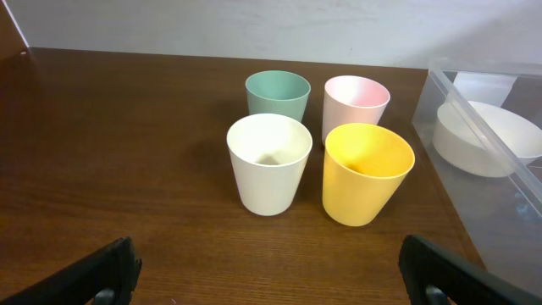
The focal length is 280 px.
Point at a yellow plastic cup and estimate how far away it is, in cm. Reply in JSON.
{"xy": [369, 155], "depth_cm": 28.7}
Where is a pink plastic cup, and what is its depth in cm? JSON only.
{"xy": [356, 97], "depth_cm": 36.1}
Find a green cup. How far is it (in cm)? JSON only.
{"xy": [277, 88], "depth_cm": 36.7}
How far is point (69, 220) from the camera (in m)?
0.275
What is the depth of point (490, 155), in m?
0.247
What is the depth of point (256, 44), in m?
0.582
